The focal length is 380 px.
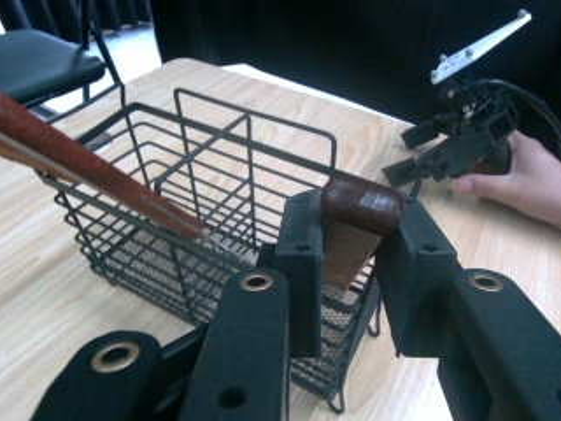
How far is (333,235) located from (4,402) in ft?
0.89

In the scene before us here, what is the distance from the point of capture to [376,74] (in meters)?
1.34

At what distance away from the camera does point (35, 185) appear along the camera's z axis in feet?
1.35

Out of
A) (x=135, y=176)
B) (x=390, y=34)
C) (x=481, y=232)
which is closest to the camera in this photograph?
(x=481, y=232)

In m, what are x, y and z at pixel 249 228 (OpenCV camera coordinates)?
(-0.027, 0.017, 0.354)

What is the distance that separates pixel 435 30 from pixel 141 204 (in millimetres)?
1243

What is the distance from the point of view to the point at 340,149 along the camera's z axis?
1.527 feet

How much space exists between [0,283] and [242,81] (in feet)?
1.33

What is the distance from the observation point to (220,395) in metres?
0.05

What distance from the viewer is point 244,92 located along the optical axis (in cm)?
56.7

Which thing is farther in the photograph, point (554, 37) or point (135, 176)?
point (554, 37)

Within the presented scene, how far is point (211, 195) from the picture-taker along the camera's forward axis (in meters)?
0.40

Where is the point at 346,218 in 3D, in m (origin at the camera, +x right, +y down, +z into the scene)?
(0.015, 0.002, 0.088)

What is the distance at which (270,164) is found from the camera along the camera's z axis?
445mm

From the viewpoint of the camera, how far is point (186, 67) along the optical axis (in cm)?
62.4

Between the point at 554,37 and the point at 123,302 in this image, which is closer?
the point at 123,302

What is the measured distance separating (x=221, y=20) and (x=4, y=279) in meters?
1.44

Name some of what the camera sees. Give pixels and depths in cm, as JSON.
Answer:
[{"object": "wooden handle", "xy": [355, 218], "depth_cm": 8.7}]
